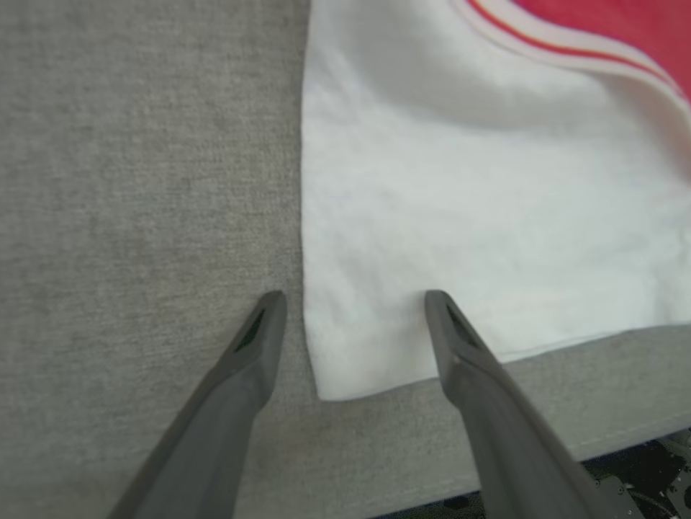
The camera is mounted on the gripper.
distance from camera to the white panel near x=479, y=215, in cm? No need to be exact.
Approx. 11 cm.
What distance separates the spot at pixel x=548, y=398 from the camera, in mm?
Approx. 113 mm.
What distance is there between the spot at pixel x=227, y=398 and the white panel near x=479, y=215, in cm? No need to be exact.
Approx. 8 cm.
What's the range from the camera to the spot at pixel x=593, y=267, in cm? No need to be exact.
Approx. 11 cm.
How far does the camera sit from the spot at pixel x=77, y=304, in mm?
Approx. 87 mm.
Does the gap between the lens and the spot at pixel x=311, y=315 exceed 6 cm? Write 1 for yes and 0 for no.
1
